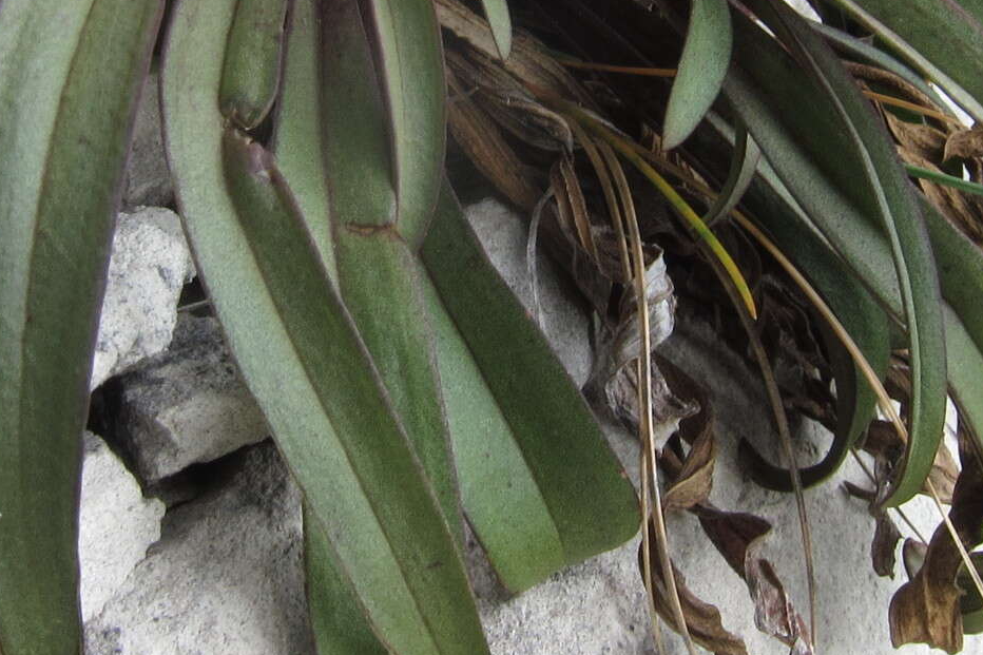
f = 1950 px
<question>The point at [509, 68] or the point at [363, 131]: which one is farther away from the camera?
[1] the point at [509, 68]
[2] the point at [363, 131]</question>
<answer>1</answer>
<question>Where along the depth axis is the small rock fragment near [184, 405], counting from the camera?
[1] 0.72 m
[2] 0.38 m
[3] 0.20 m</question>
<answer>2</answer>
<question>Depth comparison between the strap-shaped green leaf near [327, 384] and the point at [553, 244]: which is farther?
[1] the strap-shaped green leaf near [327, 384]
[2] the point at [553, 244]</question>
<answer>2</answer>
